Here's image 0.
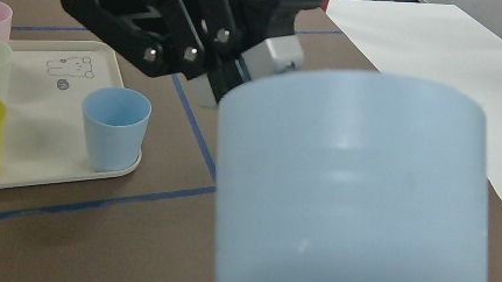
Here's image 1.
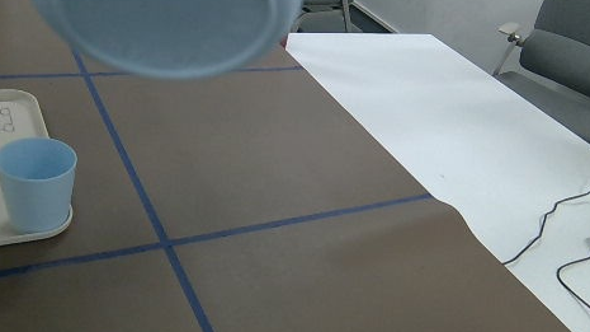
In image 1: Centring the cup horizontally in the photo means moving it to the right.
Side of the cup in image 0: left.
